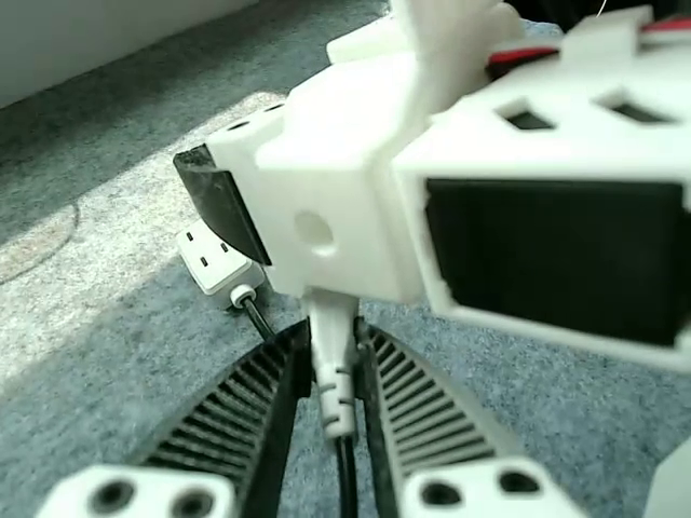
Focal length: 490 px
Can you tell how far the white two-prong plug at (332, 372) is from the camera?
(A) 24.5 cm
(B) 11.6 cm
(B) 11.6 cm
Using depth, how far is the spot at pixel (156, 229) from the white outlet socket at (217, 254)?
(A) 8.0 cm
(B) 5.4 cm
(A) 8.0 cm
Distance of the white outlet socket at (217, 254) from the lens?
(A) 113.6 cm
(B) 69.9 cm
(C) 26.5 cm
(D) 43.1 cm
(C) 26.5 cm
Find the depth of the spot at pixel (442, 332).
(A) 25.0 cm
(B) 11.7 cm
(A) 25.0 cm
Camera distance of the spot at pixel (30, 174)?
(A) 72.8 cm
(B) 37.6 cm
(B) 37.6 cm
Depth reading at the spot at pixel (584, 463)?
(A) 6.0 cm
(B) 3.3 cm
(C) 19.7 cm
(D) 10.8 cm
(C) 19.7 cm
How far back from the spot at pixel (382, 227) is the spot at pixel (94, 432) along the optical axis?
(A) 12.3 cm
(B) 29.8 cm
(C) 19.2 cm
(A) 12.3 cm
